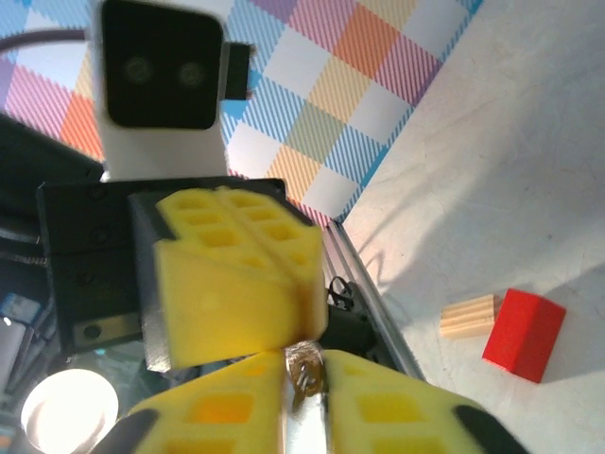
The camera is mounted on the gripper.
What's the distance from my viewpoint to the key at pixel 304,372?
about 8.3 cm
How far back from the lens is the red block at pixel 522,333?
about 26.5 cm
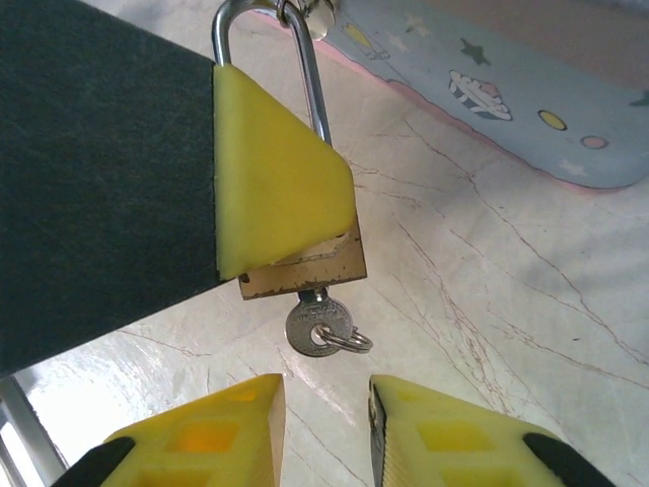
What's the distance from my viewpoint to the surface at 376,215?
about 12.7 cm
How far back from the lens is the surface at 591,386?
about 9.5 cm
